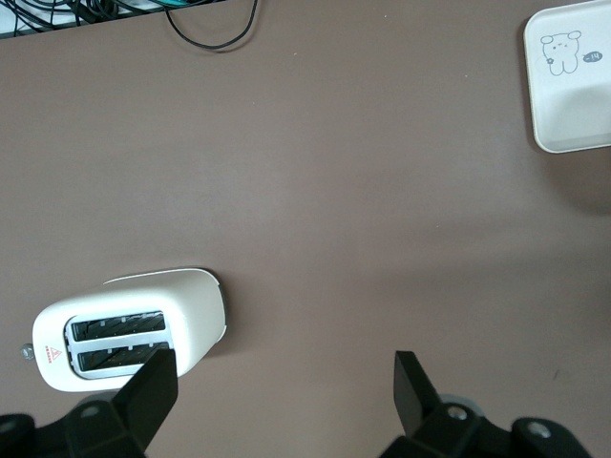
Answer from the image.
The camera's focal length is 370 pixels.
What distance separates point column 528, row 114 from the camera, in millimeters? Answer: 584 mm
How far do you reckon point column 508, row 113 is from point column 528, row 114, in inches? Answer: 1.2 in
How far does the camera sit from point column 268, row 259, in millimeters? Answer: 626 mm
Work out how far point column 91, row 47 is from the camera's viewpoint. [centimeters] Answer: 61.9 cm
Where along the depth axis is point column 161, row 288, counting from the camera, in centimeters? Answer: 49.8 cm
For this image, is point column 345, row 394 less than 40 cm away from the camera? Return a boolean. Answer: false
